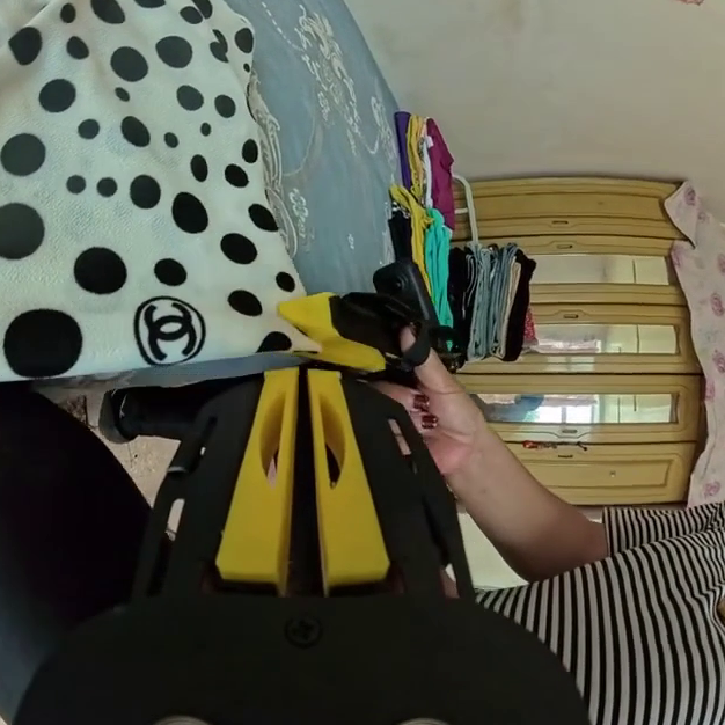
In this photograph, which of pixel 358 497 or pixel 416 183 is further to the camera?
pixel 416 183

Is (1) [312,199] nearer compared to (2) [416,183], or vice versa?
(1) [312,199]

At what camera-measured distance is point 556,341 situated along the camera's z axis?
74.01 inches

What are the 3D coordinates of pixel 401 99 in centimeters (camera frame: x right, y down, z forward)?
(22.5, -117.4, 119.9)

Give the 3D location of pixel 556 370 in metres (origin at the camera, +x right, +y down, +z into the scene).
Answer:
(1.236, 0.029, 1.894)

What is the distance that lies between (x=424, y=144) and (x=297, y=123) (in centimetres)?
95.3

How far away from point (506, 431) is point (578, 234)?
1.324 metres

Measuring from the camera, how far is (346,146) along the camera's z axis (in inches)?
22.77

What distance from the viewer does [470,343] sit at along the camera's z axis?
119.6 cm

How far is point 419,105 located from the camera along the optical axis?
4.102 feet

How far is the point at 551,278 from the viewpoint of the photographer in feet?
6.076

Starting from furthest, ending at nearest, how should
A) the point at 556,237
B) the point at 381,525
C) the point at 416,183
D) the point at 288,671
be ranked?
the point at 556,237, the point at 416,183, the point at 381,525, the point at 288,671

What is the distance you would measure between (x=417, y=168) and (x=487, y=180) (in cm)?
110.9

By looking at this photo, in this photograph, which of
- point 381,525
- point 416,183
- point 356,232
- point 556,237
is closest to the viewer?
point 381,525

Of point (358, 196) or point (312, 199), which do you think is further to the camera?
point (358, 196)

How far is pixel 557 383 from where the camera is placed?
189.4cm

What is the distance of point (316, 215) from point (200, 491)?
0.435 metres

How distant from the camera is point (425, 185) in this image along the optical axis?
1.132 m

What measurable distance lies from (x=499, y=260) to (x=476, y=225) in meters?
0.955

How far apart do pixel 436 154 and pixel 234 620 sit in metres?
1.468

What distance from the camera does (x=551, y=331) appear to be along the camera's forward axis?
188.9 centimetres

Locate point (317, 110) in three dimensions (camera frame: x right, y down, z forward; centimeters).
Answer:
(-5.6, -43.1, 46.0)

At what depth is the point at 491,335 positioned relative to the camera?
115.7cm
